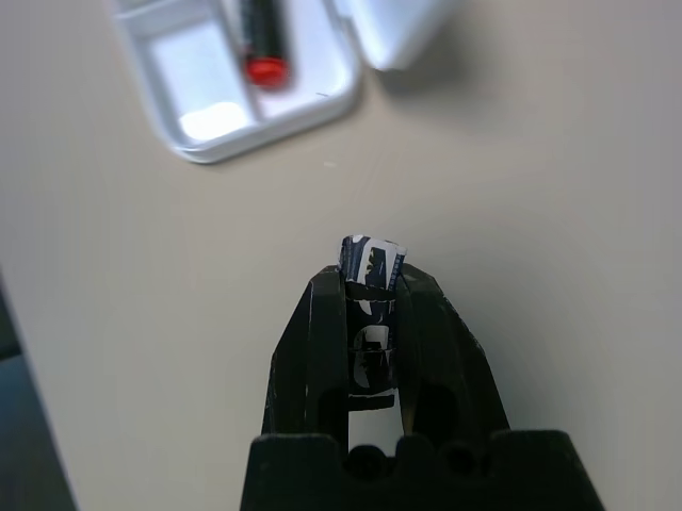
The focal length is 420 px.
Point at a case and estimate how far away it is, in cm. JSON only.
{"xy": [209, 114], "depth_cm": 18.0}
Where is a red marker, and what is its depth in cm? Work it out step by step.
Location: (261, 16)
Endpoints: (246, 45), (283, 42)
Apparent size = sqrt((283 - 246)^2 + (45 - 42)^2) = 37 px
Real size: about 1.5 cm
Depth = focal length * real size / apparent size = 420 * 1.5 / 37 = 17.0 cm
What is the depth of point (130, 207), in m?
0.180
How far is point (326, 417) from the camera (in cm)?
7.3
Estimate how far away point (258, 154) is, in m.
0.181
